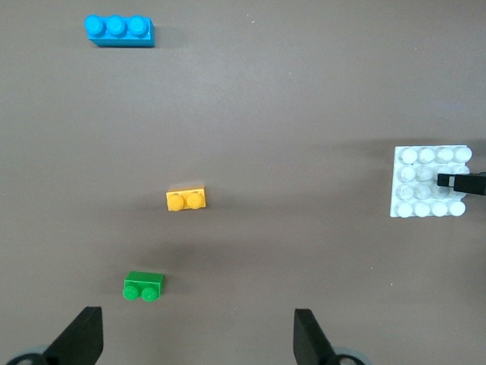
What left-right and up-down translation of the end effector aligns it with the yellow block, leaving depth alone in cm?
left by 5.1 cm; up by 1.9 cm
Please say if the green brick is on the left or right of the tool.
left
What distance is the yellow block from the camera at in cm?
~53.1 cm
Distance the end effector must still advance to draw level with the green brick in cm?
~38.4 cm
